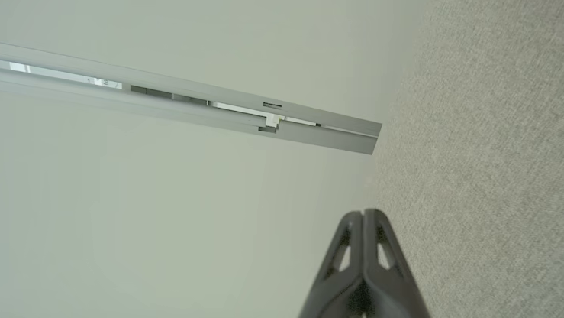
Query: Depth-wise, which is further back, the spot at (549, 53) or the spot at (264, 61)?
Result: The spot at (264, 61)
Query: What's the camera depth reading for the spot at (556, 26)? (Unit: m)
Result: 0.170 m
Query: Please report the distance between the lens and the spot at (235, 118). (Unit: m)
Result: 0.788 m
Query: distance from camera to the spot at (252, 228)? (Unit: m)
Result: 0.918 m
Query: depth of the spot at (475, 134)
(Unit: m)
Result: 0.222 m
Query: How far from the spot at (264, 61) is the spot at (235, 118)? (Unit: m)
Result: 0.131 m
Query: Length of the straight line joining the spot at (556, 26) and the spot at (475, 134)? (Unit: m)
Result: 0.074 m
Query: Using depth, how far is the spot at (549, 53) from the spot at (427, 247)? (Unit: m)
Result: 0.146 m
